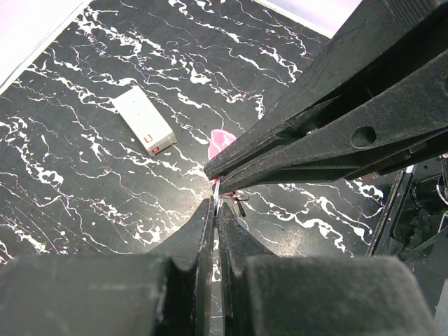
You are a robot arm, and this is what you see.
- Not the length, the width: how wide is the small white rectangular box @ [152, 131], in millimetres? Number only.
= 52
